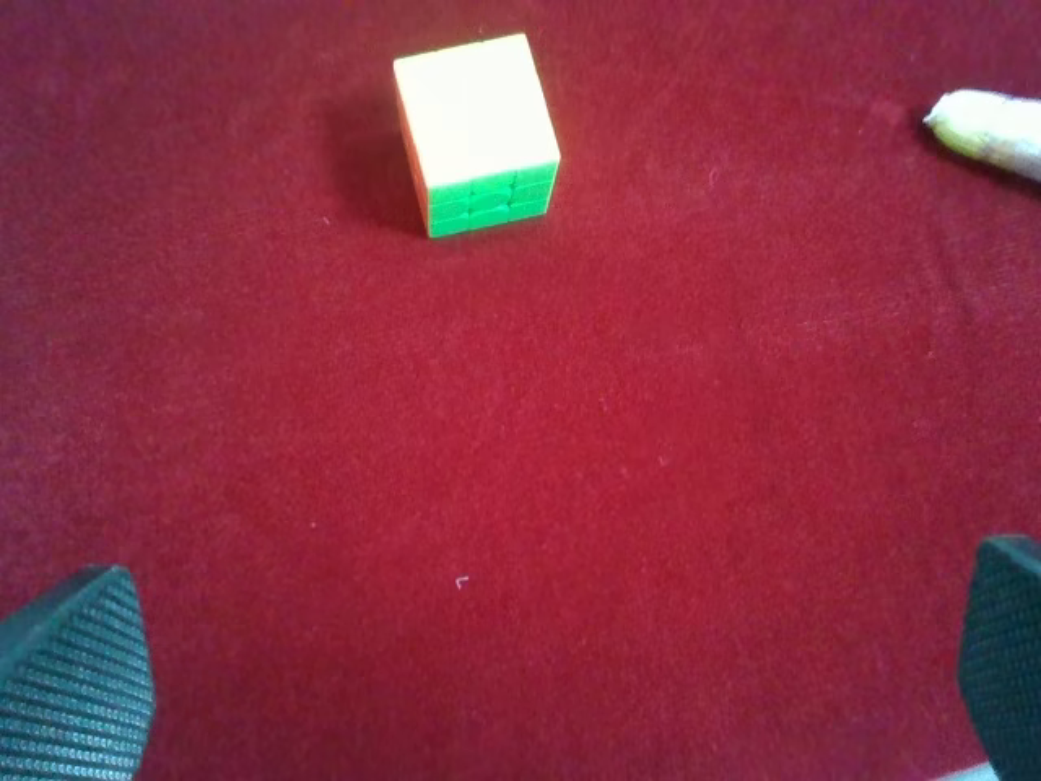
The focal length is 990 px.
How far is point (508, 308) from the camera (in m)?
0.44
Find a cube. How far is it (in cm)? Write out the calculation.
Pixel: (482, 147)
Opposite edges: (459, 47), (498, 223)
Apparent size = √((498 − 459)² + (223 − 47)²) = 180 px
Physical size ≈ 7.6 cm
Depth = focal length × physical size ÷ apparent size = 990 × 7.6 ÷ 180 = 41.8 cm
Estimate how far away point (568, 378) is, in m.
0.44
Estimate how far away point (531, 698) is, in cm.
40.4
